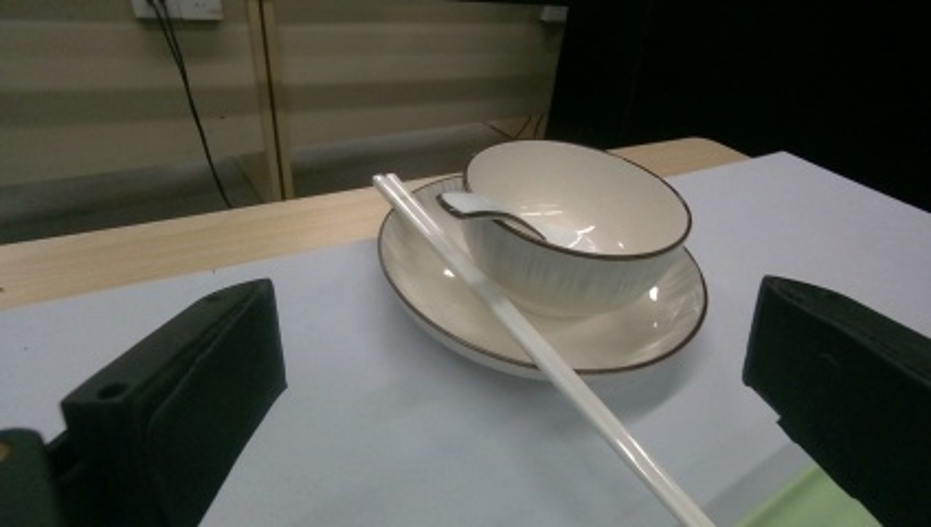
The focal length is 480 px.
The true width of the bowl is 10.7cm.
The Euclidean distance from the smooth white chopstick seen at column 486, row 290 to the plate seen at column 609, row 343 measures 7.4cm.
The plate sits 24.6cm from the camera.
